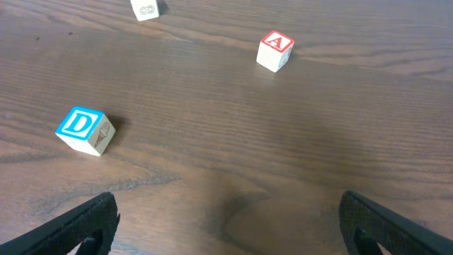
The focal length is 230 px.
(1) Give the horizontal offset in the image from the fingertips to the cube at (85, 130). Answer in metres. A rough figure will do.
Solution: 0.12 left
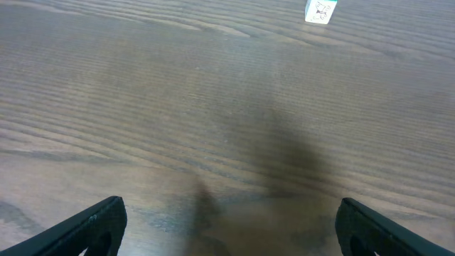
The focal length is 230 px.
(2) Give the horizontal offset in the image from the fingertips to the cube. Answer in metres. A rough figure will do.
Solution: 0.12 right
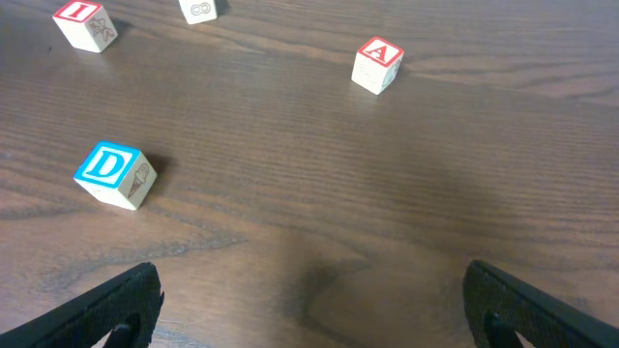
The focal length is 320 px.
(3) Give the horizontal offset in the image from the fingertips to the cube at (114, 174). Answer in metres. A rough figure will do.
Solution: 0.12 left
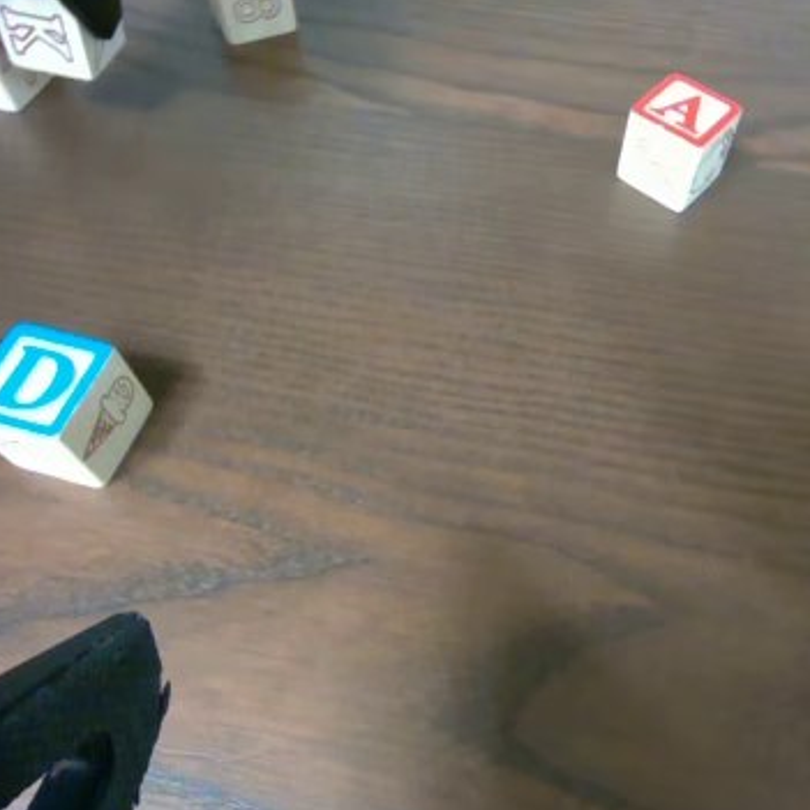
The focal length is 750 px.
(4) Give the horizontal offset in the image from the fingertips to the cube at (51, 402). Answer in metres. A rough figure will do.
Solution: 0.12 left
